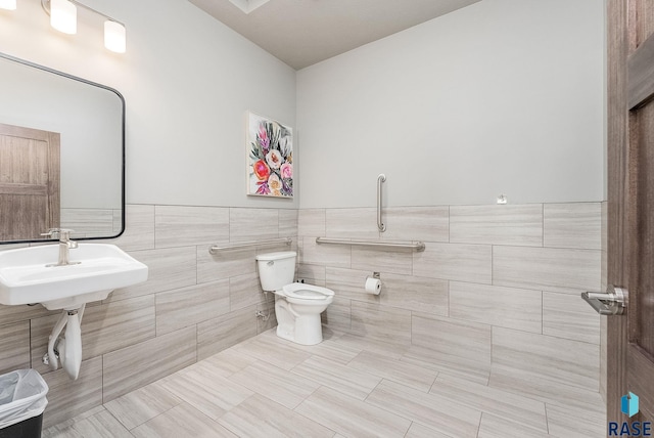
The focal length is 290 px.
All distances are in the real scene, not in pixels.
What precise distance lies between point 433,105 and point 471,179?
64 centimetres

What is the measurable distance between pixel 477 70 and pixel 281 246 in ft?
7.04

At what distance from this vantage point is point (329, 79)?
9.21 feet

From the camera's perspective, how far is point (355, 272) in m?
2.63

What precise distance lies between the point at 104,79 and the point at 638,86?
89.0 inches

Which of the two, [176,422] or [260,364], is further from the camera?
[260,364]

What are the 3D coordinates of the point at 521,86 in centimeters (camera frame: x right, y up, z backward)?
(128, 87, -193)

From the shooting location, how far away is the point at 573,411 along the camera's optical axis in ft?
5.37

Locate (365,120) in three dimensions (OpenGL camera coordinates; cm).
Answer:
(34, 87, -259)

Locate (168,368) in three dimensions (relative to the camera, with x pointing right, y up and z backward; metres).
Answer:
(-1.07, -1.01, -1.98)

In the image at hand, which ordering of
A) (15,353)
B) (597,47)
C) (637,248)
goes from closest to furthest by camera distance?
(637,248)
(15,353)
(597,47)

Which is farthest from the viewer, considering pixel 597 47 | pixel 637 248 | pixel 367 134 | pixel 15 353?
pixel 367 134

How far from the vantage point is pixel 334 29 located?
2.38 m

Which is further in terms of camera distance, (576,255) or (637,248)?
(576,255)

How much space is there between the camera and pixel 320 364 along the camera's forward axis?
2133mm

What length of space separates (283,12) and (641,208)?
241cm

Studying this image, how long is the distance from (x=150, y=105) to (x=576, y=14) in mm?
2685

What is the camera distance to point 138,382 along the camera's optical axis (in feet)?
6.04

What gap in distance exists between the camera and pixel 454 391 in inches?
72.0

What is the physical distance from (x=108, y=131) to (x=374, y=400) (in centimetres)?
221

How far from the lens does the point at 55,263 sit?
1470mm

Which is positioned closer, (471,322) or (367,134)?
(471,322)

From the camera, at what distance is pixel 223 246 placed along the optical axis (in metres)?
2.31
